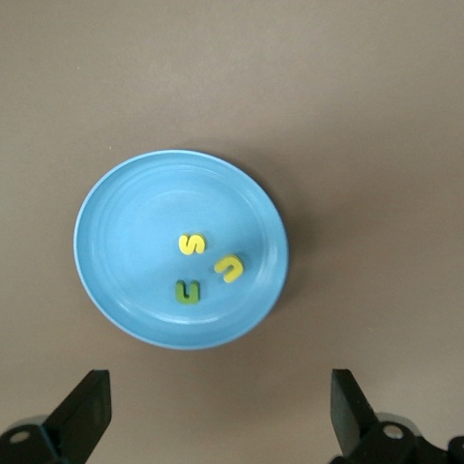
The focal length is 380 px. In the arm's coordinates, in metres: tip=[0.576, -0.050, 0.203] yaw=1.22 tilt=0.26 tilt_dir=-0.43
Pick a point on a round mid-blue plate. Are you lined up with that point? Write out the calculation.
Round mid-blue plate: pixel (159, 197)
Going straight down, the gripper lands at: (238, 227)
Offset right in the image ≈ -0.073 m
Offset up in the image ≈ 0.030 m
Image right, in the arm's axes = (cos(yaw), sin(yaw)) = (cos(1.22), sin(1.22)) = (0.344, 0.939)
Image up, in the arm's axes = (-sin(yaw), cos(yaw)) = (-0.939, 0.344)
Move = offset right × image right + offset up × image up = -0.073 × (0.344, 0.939) + 0.030 × (-0.939, 0.344) = (-0.053, -0.058) m
Target = tip + move = (0.576, -0.050) + (-0.053, -0.058) = (0.523, -0.108) m
Distance to move = √((-0.053)² + (-0.058)²) = 0.079 m
Lined up (within 0.02 m)? 0.079 ≥ 0.02, so no
